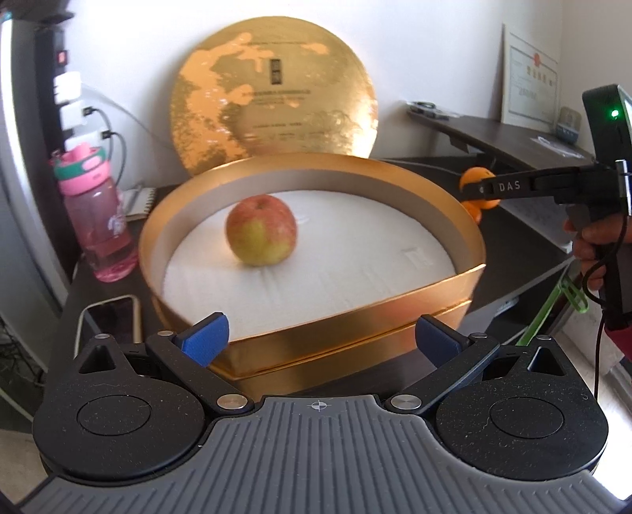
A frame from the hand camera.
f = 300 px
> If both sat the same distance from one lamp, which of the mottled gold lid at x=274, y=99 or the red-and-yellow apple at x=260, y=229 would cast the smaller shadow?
The red-and-yellow apple.
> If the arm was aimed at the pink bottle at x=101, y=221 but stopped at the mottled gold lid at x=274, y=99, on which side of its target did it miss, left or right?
Right.
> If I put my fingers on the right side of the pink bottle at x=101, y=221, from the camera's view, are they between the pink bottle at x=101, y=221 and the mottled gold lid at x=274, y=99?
Yes.
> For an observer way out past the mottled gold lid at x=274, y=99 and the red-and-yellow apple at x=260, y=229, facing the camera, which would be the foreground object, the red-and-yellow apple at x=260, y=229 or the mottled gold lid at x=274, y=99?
The mottled gold lid.
